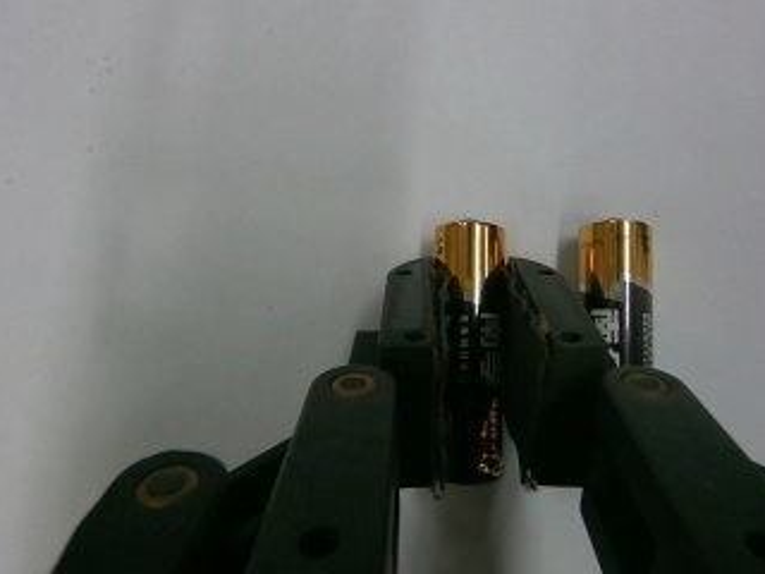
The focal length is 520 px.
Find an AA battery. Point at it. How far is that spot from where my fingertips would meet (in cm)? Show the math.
Where the fingertips would meet: at (464, 322), depth: about 11.4 cm
AA battery: at (467, 240), depth: about 9.6 cm
Ahead = object depth - fingertip depth = 9.6 - 11.4 = -1.8 cm
Right of the fingertips: about -0.1 cm
Down from the fingertips: about -1.6 cm
Straight-line distance = sqrt(ahead^2 + right^2 + down^2) = sqrt((-1.8)^2 + (-0.1)^2 + (-1.6)^2) = 2.4 cm
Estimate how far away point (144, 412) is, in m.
0.108
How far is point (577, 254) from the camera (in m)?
0.113
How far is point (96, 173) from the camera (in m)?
0.113
